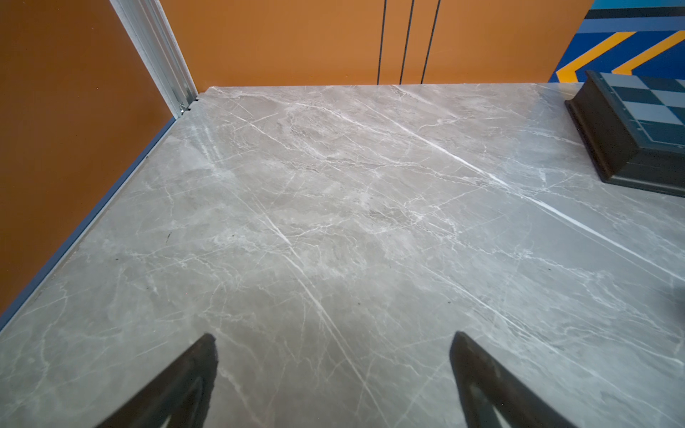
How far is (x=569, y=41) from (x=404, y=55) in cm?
23.8

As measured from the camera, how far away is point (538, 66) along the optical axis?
1.238 ft

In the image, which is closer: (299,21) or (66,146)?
(66,146)

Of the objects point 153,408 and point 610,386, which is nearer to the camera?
point 153,408

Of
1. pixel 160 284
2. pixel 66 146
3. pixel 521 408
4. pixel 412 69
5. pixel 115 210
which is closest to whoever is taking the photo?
pixel 521 408

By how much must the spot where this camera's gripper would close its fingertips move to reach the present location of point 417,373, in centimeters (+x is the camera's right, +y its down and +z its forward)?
(5.1, 4.1, 4.9)

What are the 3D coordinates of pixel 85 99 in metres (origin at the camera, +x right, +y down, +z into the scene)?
(-0.292, -0.121, 0.282)

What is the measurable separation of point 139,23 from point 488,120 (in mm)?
495

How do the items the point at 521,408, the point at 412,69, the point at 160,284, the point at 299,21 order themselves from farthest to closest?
1. the point at 412,69
2. the point at 299,21
3. the point at 160,284
4. the point at 521,408

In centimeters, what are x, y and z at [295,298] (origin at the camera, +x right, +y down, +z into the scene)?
(-2.8, 6.0, 17.5)

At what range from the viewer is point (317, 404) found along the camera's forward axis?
136mm

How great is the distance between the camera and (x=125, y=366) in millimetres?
152

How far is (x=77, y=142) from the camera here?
0.896 ft

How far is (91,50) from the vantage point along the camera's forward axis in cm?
28.9

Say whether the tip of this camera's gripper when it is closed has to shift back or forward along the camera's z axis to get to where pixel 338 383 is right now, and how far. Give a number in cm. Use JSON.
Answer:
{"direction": "forward", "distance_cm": 4.8}

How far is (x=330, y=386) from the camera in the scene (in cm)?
14.1

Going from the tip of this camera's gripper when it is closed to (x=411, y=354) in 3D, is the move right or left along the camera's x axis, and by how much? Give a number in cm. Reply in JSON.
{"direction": "right", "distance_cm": 4.9}

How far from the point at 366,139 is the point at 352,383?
0.23 m

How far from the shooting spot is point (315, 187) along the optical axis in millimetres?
245

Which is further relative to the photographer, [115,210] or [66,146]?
[66,146]

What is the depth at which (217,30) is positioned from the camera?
36.5 cm

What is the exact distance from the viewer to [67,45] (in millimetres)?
264

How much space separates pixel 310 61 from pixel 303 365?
0.40m

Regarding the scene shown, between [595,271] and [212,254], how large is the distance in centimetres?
29.6

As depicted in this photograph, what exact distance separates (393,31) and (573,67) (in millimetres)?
292

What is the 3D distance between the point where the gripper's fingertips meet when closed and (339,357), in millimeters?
67

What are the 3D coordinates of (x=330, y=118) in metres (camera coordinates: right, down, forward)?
(-0.005, -0.116, 0.326)
